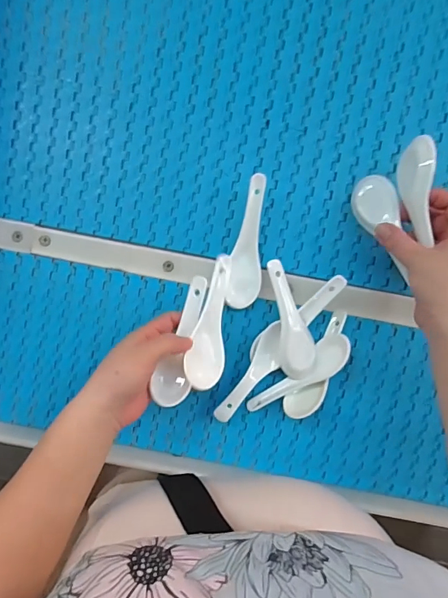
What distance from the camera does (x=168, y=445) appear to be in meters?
0.456

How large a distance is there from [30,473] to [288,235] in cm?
33.5

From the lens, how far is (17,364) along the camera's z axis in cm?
45.3

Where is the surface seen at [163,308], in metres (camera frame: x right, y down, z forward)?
(-0.066, 0.013, 0.456)

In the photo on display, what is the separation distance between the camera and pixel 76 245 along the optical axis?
0.457 metres

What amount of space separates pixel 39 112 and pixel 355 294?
387 millimetres

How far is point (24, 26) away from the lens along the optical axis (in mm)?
457

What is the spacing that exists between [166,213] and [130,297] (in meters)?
0.096

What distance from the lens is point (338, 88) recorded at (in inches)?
18.08

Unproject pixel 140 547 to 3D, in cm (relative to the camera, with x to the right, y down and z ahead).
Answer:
(-5.1, 15.3, 24.0)

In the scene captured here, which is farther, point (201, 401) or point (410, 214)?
point (201, 401)

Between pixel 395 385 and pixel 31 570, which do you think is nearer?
pixel 31 570

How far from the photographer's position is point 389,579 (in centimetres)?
22.0

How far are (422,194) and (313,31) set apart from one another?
202mm

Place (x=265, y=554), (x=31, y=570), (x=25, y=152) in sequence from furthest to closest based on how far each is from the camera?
1. (x=25, y=152)
2. (x=31, y=570)
3. (x=265, y=554)

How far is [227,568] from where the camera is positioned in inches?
8.92

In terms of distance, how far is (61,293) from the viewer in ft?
1.495

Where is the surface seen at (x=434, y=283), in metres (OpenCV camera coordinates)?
(0.179, -0.010, 0.373)

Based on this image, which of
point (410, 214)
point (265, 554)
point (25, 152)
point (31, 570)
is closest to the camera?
point (265, 554)

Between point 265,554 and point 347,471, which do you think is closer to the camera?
point 265,554

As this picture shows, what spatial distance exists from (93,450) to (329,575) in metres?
0.217

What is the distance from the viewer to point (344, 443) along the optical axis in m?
0.458

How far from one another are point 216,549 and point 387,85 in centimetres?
45.6
